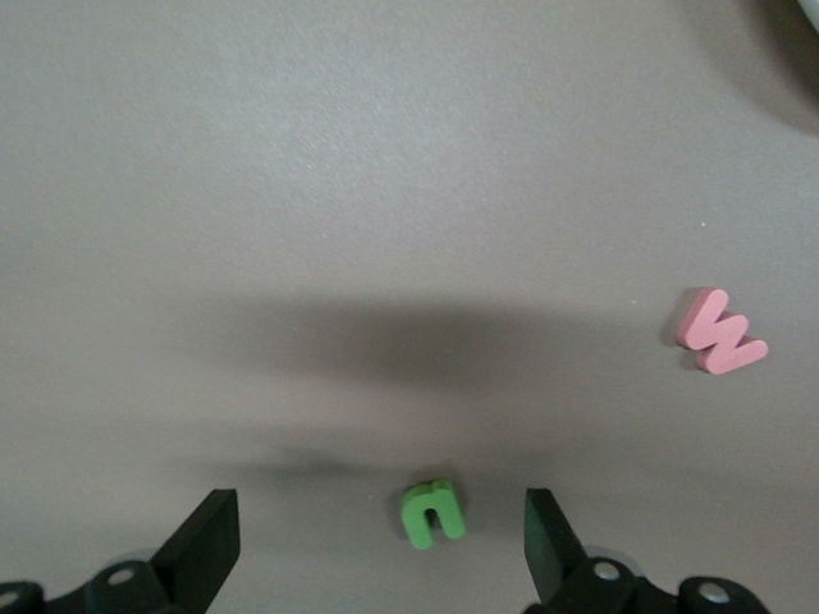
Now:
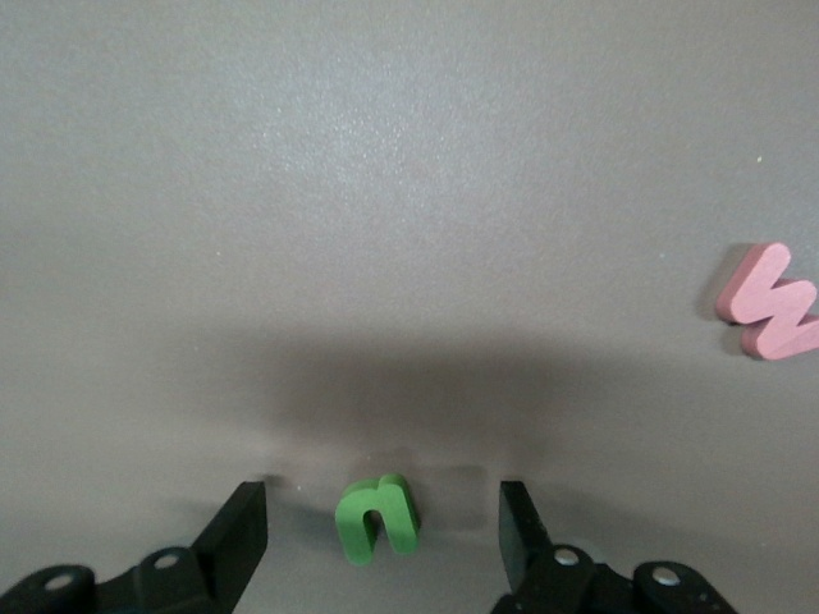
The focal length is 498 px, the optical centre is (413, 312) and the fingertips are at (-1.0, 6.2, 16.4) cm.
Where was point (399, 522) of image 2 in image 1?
[451, 518]
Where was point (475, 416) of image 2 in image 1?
[500, 432]
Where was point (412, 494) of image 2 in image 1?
[458, 495]
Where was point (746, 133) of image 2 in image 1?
[692, 203]
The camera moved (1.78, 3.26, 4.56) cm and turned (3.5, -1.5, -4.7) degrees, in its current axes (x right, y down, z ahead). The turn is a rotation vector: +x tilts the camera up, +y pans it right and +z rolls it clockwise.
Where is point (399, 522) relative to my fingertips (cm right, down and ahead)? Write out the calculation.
Match in image 1: (451, 518)
Lens distortion: small
Corrected for the turn = (451, 518) rotated by (-3.5, 1.5, 4.7) degrees = (447, 558)
Disparity in x = 447 − 399 = 48 px
Pixels from centre = 447 − 413 = 34 px
Depth = (focal length × move right − pixels from centre × move ahead) ÷ disparity = (498 × 1.78 − 34 × 4.56) ÷ 48 = (886.44 − 155.04) ÷ 48 = 731.4 ÷ 48 = 15.2 cm
Right of the camera = (x − centre x) × depth ÷ focal length = (399 − 413) × 15.2 ÷ 498 = -0.4 cm
Down from the camera = (y − centre y) × depth ÷ focal length = (522 − 312) × 15.2 ÷ 498 = 6.4 cm
From the fingertips = (right, down, depth) − fingertips = (-0.4, 6.4, 15.2) − (-1.0, 6.2, 16.4) = (0.6, 0.2, -1.2) cm
If I closed now, would that point be between the fingertips? yes
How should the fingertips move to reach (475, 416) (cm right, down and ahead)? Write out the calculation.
Match in image 1: (500, 432)
Lens distortion: small
Corrected for the turn = (500, 432) rotated by (-3.5, 1.5, 4.7) degrees = (503, 473)
Disparity in y = 473 − 416 = 57 px
Pixels from centre = 473 − 312 = 161 px
Depth = (focal length × move down − pixels from centre × move ahead) ÷ disparity = (498 × 3.26 − 161 × 4.56) ÷ 57 = (1623.48 − 734.16) ÷ 57 = 889.32 ÷ 57 = 15.6 cm
Right of the camera = (x − centre x) × depth ÷ focal length = (475 − 413) × 15.6 ÷ 498 = 1.9 cm
Down from the camera = (y − centre y) × depth ÷ focal length = (416 − 312) × 15.6 ÷ 498 = 3.3 cm
From the fingertips = (right, down, depth) − fingertips = (1.9, 3.3, 15.6) − (-1.0, 6.2, 16.4) = (2.9, -2.9, -0.8) cm
If I closed now, would that point be between the fingertips? no
